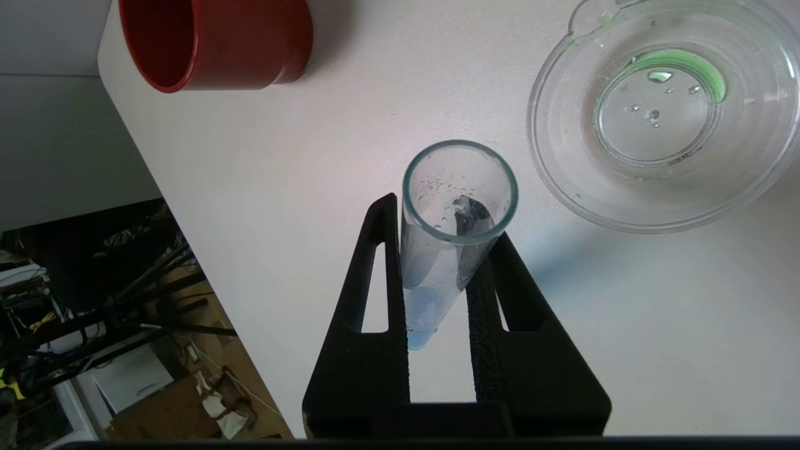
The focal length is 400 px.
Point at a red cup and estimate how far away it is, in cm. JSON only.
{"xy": [207, 44], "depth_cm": 21.3}
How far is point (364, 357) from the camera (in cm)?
7.8
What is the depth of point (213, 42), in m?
0.215
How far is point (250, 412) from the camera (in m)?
2.083
